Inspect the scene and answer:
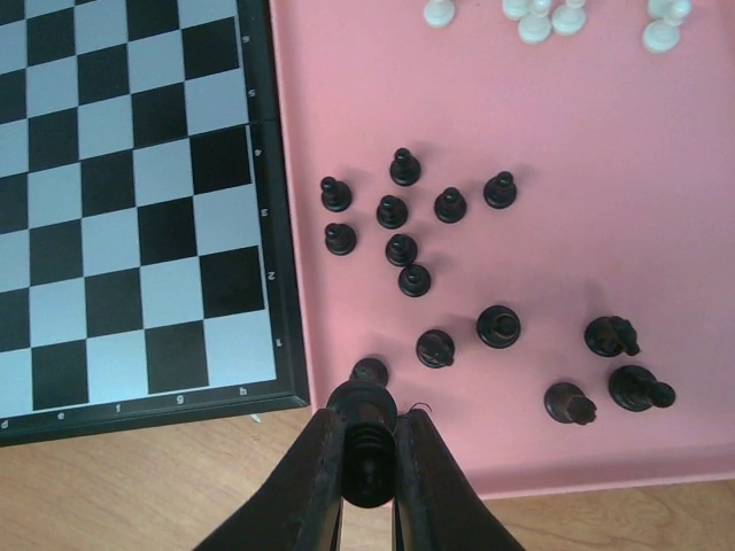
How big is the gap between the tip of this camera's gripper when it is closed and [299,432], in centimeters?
13.5

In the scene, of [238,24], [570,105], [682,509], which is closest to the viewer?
[682,509]

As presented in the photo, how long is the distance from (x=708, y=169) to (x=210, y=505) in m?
0.284

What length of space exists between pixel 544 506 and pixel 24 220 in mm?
296

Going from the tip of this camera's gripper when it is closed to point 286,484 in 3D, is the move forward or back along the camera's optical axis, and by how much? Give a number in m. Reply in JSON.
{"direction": "back", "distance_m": 0.033}

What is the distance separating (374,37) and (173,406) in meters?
0.213

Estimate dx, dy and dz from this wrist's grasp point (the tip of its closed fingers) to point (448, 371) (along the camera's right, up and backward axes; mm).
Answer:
(36, -11, -113)

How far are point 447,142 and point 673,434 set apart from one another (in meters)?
0.166

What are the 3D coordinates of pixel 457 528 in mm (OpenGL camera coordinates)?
(11, -30, -53)

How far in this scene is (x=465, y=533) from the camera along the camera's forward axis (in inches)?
2.04

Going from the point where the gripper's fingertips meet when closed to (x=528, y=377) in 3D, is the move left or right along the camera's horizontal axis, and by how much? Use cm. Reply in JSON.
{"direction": "right", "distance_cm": 7.2}

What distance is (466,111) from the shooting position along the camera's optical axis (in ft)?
0.738

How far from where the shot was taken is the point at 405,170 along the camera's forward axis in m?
0.216

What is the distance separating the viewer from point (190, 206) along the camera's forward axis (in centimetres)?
22.6

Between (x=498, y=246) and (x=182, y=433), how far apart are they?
0.183 metres

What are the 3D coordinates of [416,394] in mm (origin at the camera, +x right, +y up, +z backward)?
(22, -56, -209)

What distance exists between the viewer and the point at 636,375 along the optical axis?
0.620ft

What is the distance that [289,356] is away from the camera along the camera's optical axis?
0.681 ft

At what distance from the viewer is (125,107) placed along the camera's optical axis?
0.240 metres

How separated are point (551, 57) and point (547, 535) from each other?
225mm

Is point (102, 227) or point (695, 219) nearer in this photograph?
point (695, 219)

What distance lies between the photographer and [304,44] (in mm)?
243

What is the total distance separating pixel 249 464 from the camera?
21.9cm

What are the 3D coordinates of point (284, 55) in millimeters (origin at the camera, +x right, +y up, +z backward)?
(-44, 116, -236)

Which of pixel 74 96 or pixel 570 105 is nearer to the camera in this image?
pixel 570 105

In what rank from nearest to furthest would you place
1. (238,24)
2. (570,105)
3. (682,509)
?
1. (682,509)
2. (570,105)
3. (238,24)

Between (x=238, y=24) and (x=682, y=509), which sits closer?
(x=682, y=509)
